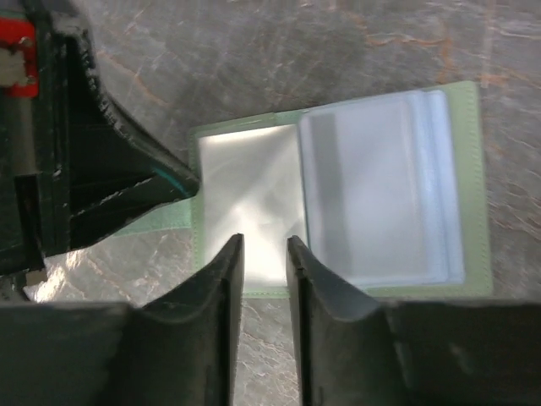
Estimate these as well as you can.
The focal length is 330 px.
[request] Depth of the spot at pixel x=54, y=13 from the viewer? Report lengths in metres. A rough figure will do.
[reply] 0.09 m.
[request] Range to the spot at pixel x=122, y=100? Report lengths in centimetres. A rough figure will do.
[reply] Approximately 22 cm.
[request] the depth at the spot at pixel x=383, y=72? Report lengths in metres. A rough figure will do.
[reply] 0.17 m or so.
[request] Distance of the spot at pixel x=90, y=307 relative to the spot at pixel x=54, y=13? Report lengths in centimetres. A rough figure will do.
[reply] Somewhere around 9 cm.
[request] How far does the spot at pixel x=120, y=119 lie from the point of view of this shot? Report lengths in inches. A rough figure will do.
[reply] It's roughly 5 in from the lens.
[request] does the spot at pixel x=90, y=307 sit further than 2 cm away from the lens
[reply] yes
